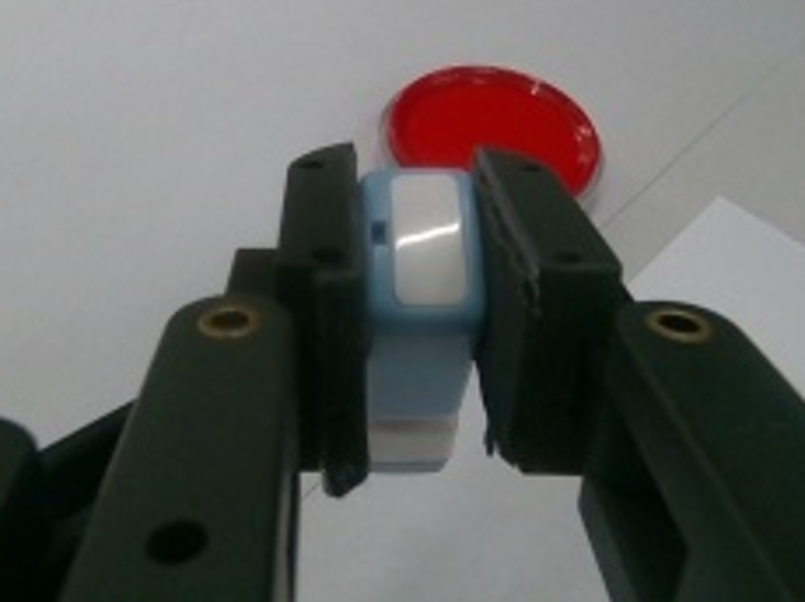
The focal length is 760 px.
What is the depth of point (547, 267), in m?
0.083
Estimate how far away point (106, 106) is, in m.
0.284
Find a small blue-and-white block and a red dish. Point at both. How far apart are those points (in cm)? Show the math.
Small blue-and-white block: pixel (421, 313), depth ≈ 10.0 cm
Red dish: pixel (495, 127), depth ≈ 27.4 cm
Difference in the image plane ≈ 7.2 cm
Depth difference = 27.4 − 10.0 = 17.4 cm
Straight-line distance = √(difference in the image plane² + depth difference²) = √(7.2² + 17.4²) = 18.8 cm
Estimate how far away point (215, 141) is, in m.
0.277
